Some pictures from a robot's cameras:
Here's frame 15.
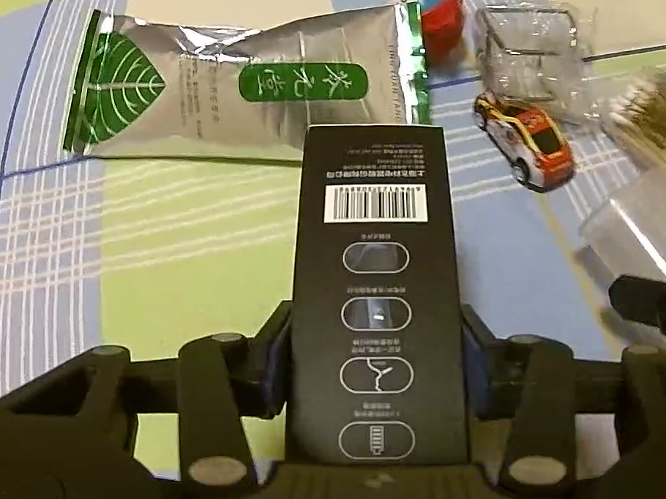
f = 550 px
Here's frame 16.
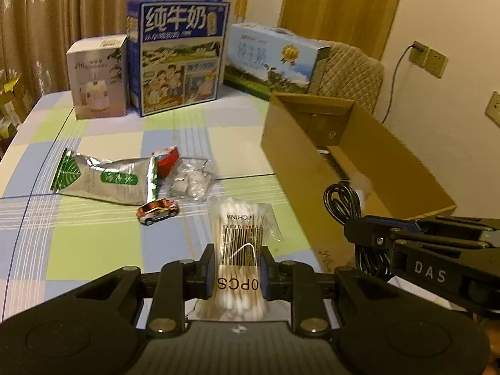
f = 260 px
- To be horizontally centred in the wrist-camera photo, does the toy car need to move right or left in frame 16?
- right
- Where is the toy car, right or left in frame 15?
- right
